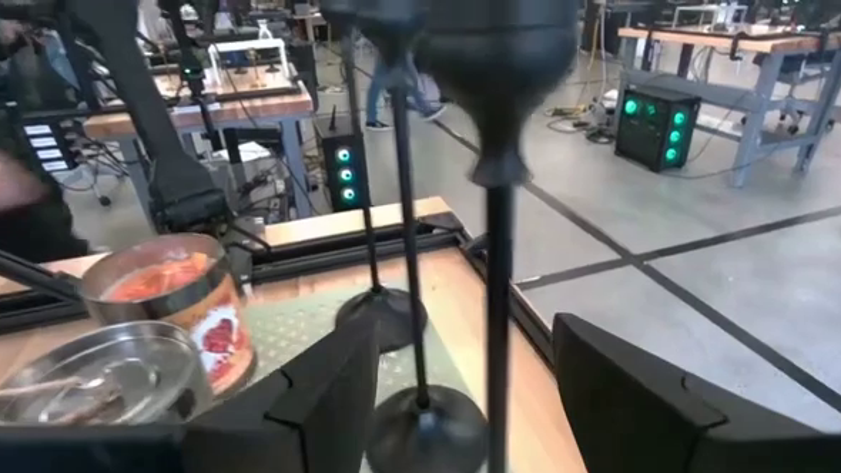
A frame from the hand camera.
With respect to the gripper, is the silver tin can at x=133, y=362 located on the left or on the right?

Left

How far forward until the jaws are level with the silver tin can at x=133, y=362?

About 7.1 centimeters

In the wrist image, what vertical offset does the silver tin can at x=133, y=362 have from the end effector's pointing axis?

Down: 5.7 centimeters

